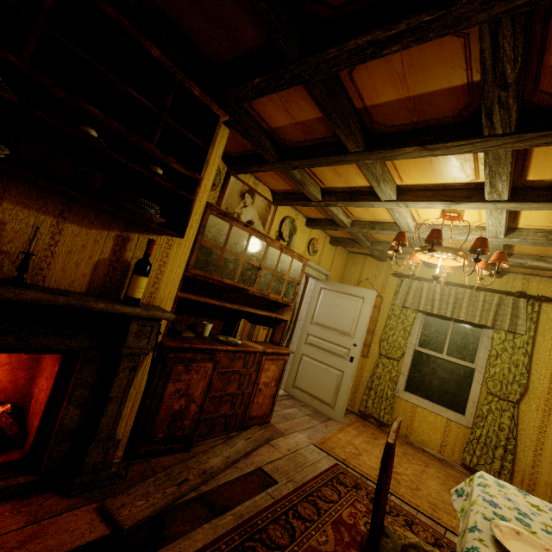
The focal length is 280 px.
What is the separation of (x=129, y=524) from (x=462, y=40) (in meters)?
3.08

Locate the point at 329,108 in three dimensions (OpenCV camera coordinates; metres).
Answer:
(0.34, -1.07, 1.76)

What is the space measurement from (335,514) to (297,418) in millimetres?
1708

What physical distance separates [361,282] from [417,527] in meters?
3.67

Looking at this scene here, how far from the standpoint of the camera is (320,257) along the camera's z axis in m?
4.91

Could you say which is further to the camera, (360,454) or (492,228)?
(360,454)

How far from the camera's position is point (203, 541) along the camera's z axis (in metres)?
1.70

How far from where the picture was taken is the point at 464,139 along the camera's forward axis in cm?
167

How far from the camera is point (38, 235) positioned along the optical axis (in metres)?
1.56

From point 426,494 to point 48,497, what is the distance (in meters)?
3.40

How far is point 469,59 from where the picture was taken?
1.33 meters

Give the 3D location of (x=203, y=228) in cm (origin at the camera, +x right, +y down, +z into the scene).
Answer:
(-65, -42, 247)

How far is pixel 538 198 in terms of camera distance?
2.05 m

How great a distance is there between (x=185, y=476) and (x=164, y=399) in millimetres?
589

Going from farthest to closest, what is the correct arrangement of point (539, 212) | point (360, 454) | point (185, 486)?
point (360, 454) > point (539, 212) > point (185, 486)

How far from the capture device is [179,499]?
1.95 m

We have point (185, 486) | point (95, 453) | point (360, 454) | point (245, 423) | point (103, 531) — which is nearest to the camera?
point (103, 531)

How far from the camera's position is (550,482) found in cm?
336

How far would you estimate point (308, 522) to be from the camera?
209cm

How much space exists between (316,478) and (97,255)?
2.75m

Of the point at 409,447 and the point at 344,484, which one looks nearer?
the point at 344,484

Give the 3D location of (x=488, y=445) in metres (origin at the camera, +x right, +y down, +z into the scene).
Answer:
(2.85, 2.27, 3.70)
